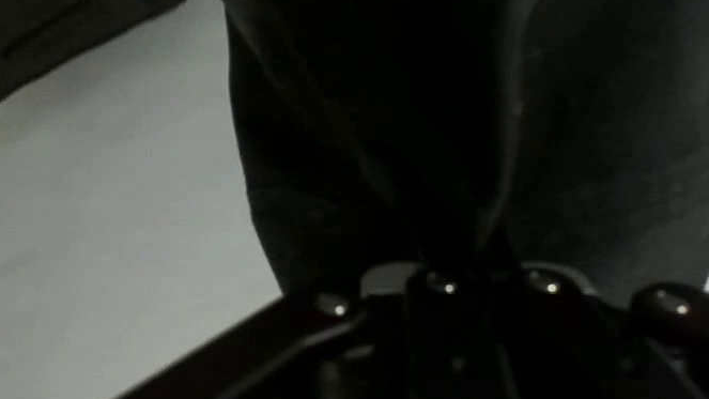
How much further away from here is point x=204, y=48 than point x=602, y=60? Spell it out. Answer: One hundred ten centimetres
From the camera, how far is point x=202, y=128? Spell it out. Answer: One hundred twenty-one centimetres
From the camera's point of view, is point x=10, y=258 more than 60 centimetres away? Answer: Yes
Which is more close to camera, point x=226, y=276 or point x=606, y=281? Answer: Point x=606, y=281
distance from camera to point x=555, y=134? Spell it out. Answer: Eighteen centimetres
